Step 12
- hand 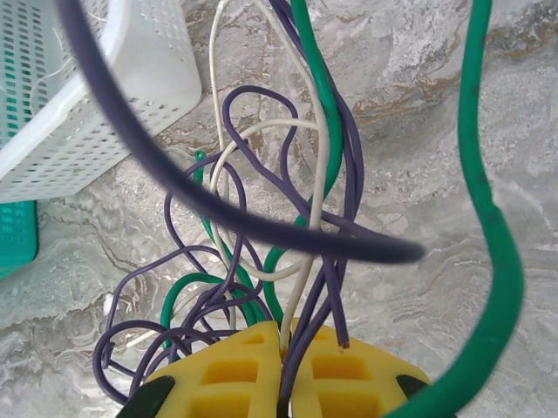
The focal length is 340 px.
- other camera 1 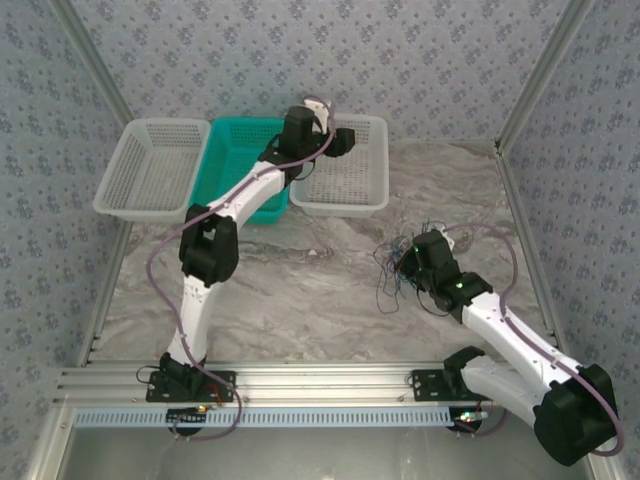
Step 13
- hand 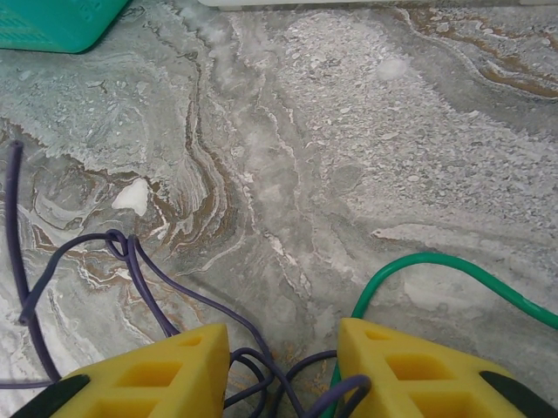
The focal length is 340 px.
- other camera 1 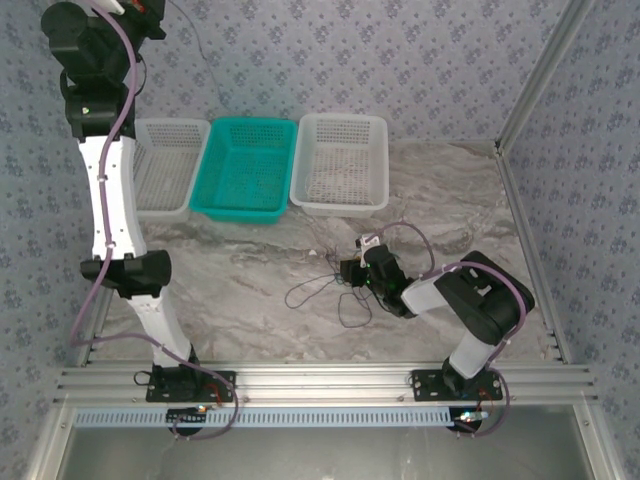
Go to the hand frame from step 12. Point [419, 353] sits 17.3 cm from the camera.
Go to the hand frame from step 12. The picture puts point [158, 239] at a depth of 28.1 cm.
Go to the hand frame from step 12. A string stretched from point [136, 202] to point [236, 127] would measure 11.9 cm.
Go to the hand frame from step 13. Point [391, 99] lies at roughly 13.4 cm from the camera.
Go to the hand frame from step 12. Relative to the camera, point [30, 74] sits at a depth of 37.4 cm.
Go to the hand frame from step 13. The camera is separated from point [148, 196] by 15.3 cm.
